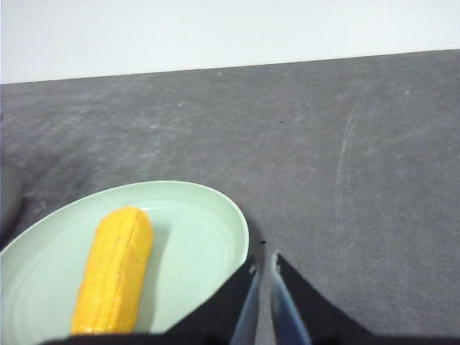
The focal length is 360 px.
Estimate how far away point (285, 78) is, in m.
0.67
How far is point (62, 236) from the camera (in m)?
0.33
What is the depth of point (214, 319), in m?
0.09
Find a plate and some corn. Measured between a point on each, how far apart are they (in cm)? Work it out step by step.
Plate: at (206, 235), depth ≈ 32.0 cm
Corn: at (114, 272), depth ≈ 24.7 cm
Difference in the image plane ≈ 5.3 cm
Depth difference = 32.0 − 24.7 = 7.3 cm
Total distance = √(difference in the image plane² + depth difference²) = √(5.3² + 7.3²) = 9.0 cm
